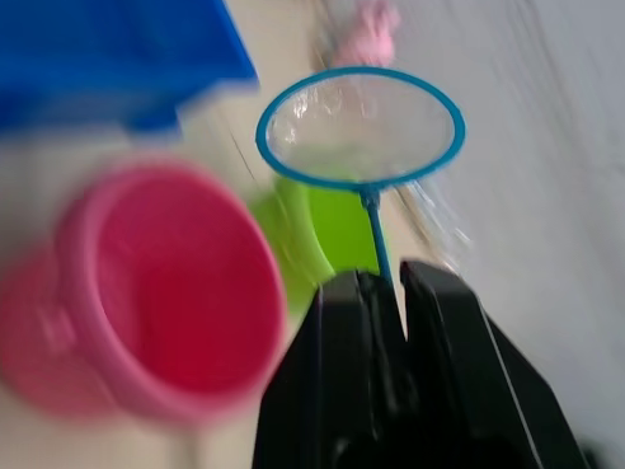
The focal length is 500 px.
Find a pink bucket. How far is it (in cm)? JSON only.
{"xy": [147, 314], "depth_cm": 26.9}
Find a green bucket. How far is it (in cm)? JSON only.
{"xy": [304, 247], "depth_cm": 30.9}
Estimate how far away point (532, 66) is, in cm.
67.6
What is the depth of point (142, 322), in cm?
26.8
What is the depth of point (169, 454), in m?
0.286
